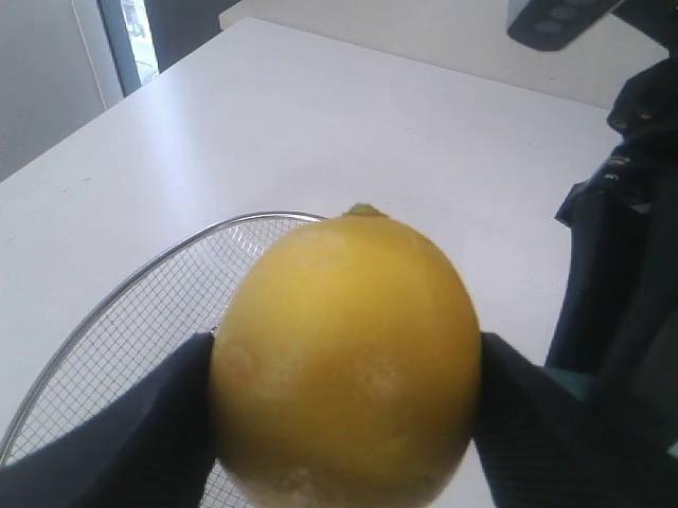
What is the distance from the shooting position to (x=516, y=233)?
0.529m

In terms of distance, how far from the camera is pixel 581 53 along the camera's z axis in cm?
69.4

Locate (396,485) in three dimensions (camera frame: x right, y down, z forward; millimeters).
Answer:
(10, 43, 88)

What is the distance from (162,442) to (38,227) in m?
0.490

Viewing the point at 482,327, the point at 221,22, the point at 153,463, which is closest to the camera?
the point at 153,463

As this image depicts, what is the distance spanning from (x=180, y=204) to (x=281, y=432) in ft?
1.557

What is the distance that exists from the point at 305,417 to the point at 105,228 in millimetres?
473

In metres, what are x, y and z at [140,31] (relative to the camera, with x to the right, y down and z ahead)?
(-0.432, -0.438, 1.156)

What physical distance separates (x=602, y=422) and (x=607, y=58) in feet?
2.378

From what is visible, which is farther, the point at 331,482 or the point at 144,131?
the point at 144,131

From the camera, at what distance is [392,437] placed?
87 millimetres

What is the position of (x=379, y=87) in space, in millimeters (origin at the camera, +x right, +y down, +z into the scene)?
(60, -202, 735)

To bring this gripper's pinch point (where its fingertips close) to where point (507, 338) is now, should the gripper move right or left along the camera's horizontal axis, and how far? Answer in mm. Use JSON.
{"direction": "right", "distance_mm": 141}

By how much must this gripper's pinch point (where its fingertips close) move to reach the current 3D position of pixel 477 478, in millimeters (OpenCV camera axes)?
(92, 134, 232)

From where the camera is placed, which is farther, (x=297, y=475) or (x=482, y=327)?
(x=482, y=327)

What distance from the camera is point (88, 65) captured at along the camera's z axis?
103.1 centimetres

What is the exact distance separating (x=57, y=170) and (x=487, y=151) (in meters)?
0.487

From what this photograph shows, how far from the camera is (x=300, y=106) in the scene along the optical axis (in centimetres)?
68.6

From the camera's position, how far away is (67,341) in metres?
0.344

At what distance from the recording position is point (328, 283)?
93 millimetres

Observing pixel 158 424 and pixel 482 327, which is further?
pixel 482 327

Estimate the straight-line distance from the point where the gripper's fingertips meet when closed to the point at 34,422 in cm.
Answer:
28.7

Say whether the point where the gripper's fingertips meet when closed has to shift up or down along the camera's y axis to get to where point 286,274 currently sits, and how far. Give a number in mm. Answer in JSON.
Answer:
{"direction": "up", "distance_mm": 24}

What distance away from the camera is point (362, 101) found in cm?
70.4

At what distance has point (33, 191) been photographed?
1.766ft

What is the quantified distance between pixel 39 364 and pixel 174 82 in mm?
436

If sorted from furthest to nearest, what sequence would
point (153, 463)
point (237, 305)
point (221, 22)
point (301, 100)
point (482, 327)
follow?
point (221, 22) > point (301, 100) > point (482, 327) > point (237, 305) > point (153, 463)
